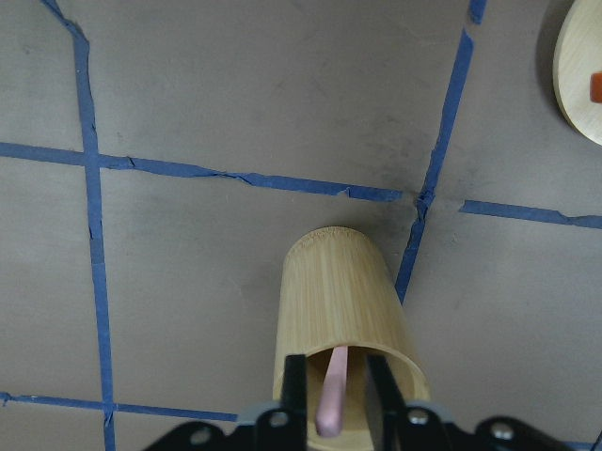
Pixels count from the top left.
Tell me the distance between pixel 285,14 and pixel 254,23. Answer in cm. Return JSON.

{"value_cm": 2.0}

How long would a straight line from pixel 505,426 to pixel 398,383 be, in cm? Return JSON.

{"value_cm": 15.1}

Depth to pixel 398,383, please. Answer in cm. Return JSON.

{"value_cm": 24.9}

